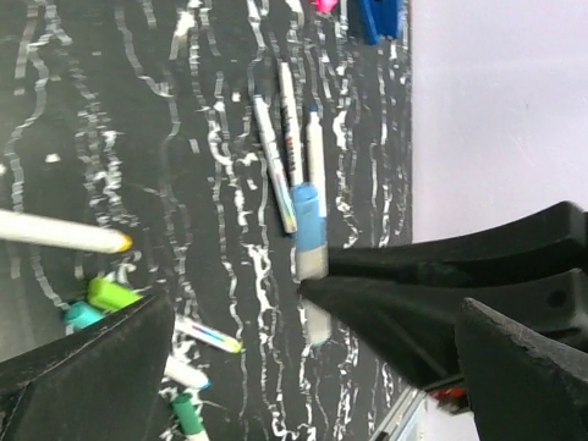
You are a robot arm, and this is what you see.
**Question:** At what distance from the camera does pixel (488, 317) appear?
1: 9.0 inches 2: 4.6 inches
**Answer:** 2

**Question:** How far off is the blue cap at (307, 210) from whoever took this picture?
1: 7.6 inches 2: 4.3 inches
**Answer:** 1

**Question:** depth check: pixel (553, 374) vs pixel (295, 112), which is farther
1: pixel (295, 112) 2: pixel (553, 374)
**Answer:** 1

**Question:** What is the distance between the camera and pixel (510, 396)?
1: 3.9 inches 2: 21.8 inches 3: 7.0 inches 4: 12.3 inches
**Answer:** 1

**Question:** How far does pixel (181, 180) lie from the point of view of this shot?
1: 23.3 inches 2: 12.7 inches 3: 6.9 inches 4: 42.8 inches
**Answer:** 2

**Question:** Compute the depth of pixel (587, 126) in camera coordinates.
1: 50.9 inches 2: 104.1 inches 3: 24.9 inches
**Answer:** 3

**Question:** Find the depth of pixel (11, 268).
1: 6.2 inches 2: 13.4 inches 3: 9.1 inches 4: 4.2 inches
**Answer:** 3

